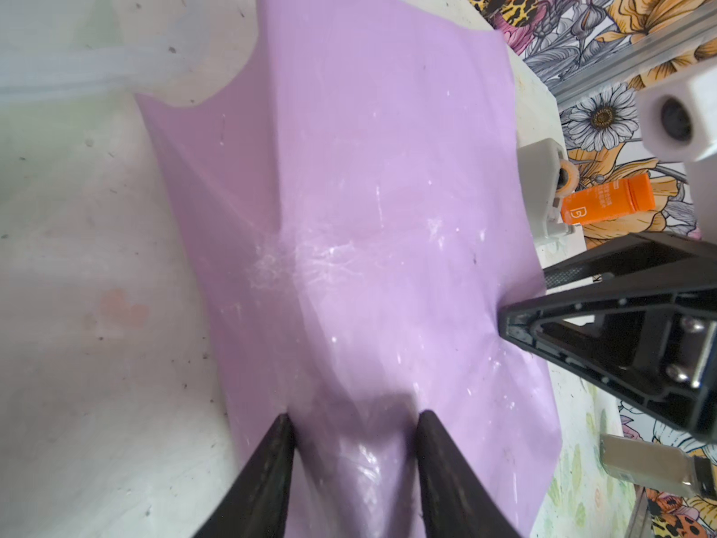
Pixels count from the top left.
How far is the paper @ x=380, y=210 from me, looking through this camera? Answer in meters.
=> 0.09 meters.
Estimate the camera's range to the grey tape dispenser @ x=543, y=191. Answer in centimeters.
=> Its depth is about 36 centimeters.
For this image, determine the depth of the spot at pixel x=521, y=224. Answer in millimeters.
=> Somewhere near 153 millimeters.
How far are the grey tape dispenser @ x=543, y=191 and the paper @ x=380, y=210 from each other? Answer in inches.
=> Straight line: 14 inches.
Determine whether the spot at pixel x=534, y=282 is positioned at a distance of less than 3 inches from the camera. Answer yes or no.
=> No
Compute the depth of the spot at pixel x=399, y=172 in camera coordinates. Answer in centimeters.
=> 9 centimeters from the camera.
